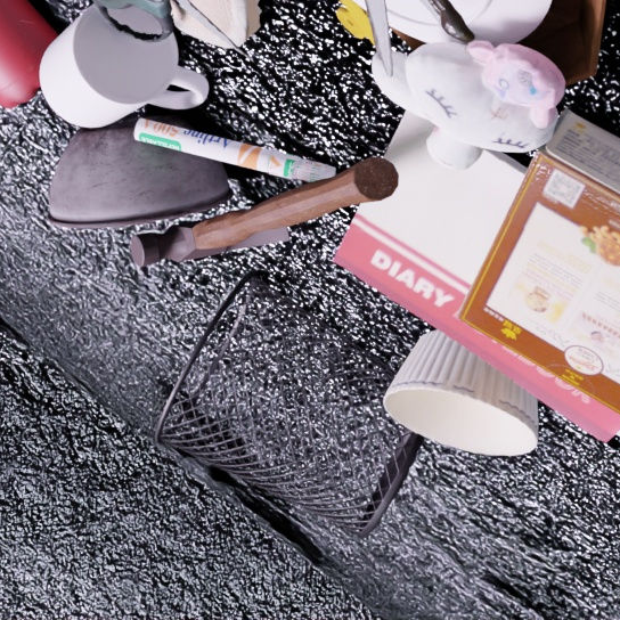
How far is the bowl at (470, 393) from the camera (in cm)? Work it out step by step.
Opposite edges: (401, 365), (532, 450)
Real span across the view: about 11.8 cm
Span in pixels = sqrt((532 - 401)^2 + (450 - 365)^2) = 156 px
Focal length: about 1050 px
Depth = focal length * real span / span in pixels = 1050 * 11.8 / 156 = 79.4 cm
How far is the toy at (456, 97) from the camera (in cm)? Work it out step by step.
Opposite edges: (374, 80), (565, 81)
Real span across the view: about 8.7 cm
Span in pixels = sqrt((565 - 374)^2 + (81 - 80)^2) = 191 px
Depth = focal length * real span / span in pixels = 1050 * 8.7 / 191 = 47.8 cm
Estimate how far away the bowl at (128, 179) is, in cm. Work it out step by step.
Opposite edges: (48, 202), (227, 173)
Real span across the view: about 14.0 cm
Span in pixels = sqrt((227 - 48)^2 + (202 - 173)^2) = 181 px
Depth = focal length * real span / span in pixels = 1050 * 14.0 / 181 = 81.2 cm
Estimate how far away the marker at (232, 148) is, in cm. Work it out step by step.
Opposite edges: (134, 126), (333, 177)
Real span across the view: about 14.5 cm
Span in pixels = sqrt((333 - 134)^2 + (177 - 126)^2) = 205 px
Depth = focal length * real span / span in pixels = 1050 * 14.5 / 205 = 74.3 cm
